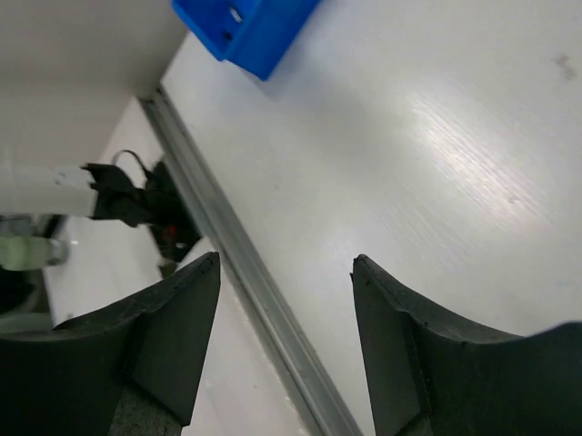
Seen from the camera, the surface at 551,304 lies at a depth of 29.8 cm.
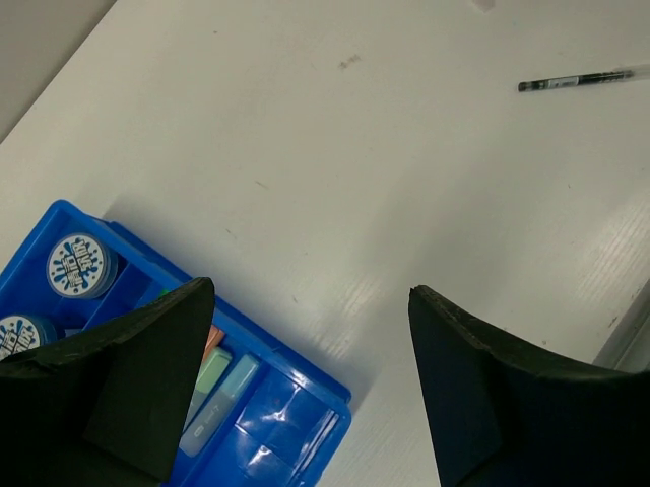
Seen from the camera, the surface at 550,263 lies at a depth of 39.9 cm.
